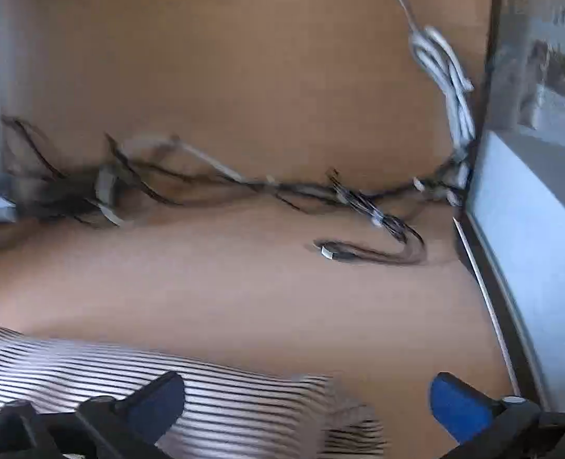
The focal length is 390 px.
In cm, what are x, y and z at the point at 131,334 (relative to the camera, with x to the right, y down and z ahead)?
(-11.5, 7.6, 27.1)

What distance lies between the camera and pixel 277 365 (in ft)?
0.80

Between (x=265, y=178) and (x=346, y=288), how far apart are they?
0.574 feet

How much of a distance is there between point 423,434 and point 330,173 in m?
0.29

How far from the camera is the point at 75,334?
0.27 metres

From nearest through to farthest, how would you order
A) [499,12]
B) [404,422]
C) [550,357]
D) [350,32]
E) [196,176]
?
1. [550,357]
2. [404,422]
3. [499,12]
4. [350,32]
5. [196,176]

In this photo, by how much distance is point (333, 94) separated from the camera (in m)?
0.38

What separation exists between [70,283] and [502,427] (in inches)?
14.16

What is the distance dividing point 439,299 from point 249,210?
21.5 cm

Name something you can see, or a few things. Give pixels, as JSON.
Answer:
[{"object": "garment", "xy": [239, 409]}, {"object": "white cable", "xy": [446, 72]}]

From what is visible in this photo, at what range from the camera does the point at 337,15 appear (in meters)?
0.34

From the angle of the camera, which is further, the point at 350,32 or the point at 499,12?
the point at 350,32

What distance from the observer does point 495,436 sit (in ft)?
0.21

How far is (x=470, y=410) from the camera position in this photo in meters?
0.09

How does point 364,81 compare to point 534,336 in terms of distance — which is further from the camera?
point 364,81

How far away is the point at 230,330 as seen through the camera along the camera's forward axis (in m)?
0.27

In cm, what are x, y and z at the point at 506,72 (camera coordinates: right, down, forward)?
(17.9, -13.7, 26.5)

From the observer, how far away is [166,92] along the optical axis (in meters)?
0.40
